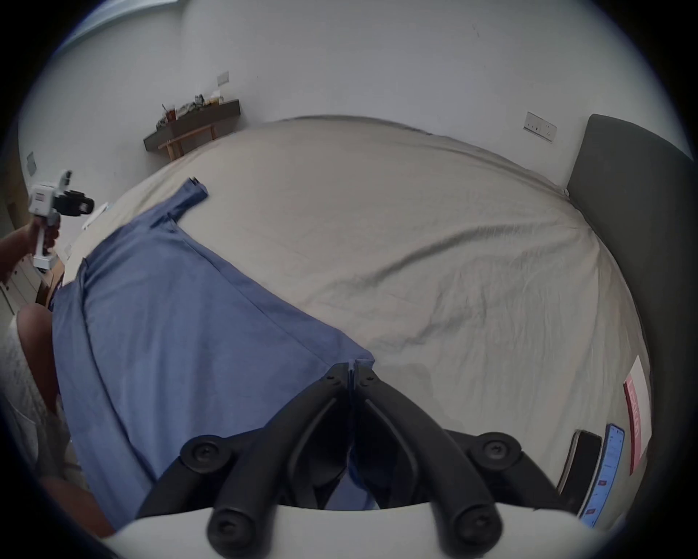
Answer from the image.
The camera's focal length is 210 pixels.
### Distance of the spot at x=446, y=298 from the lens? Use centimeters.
19.0 centimetres, roughly.

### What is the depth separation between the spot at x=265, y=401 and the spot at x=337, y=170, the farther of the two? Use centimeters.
That's about 26.7 centimetres.

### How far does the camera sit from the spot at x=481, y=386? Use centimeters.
13.3 centimetres or so.

